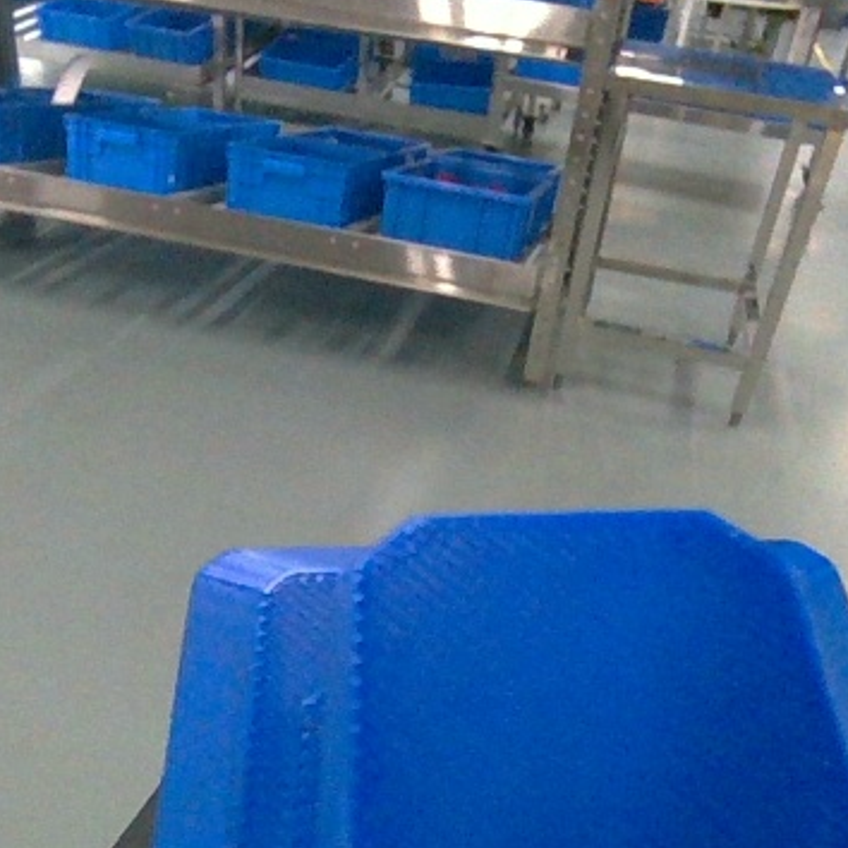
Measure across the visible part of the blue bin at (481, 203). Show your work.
True size: about 41.2 cm
Edge pixels: (386, 187), (549, 215)
Size in pixels = sqrt((549 - 386)^2 + (215 - 187)^2) = 165 px
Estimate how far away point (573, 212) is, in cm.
224.3
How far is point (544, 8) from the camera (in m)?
1.92
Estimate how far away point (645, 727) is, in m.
0.06
